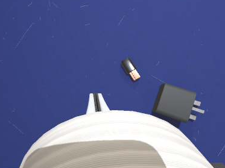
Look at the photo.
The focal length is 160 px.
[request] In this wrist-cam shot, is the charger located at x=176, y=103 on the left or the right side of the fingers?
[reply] right
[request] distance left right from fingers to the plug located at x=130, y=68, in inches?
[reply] 2.6 in right
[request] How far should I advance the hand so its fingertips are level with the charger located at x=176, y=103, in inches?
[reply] 2.4 in
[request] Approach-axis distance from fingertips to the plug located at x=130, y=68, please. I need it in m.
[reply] 0.117 m
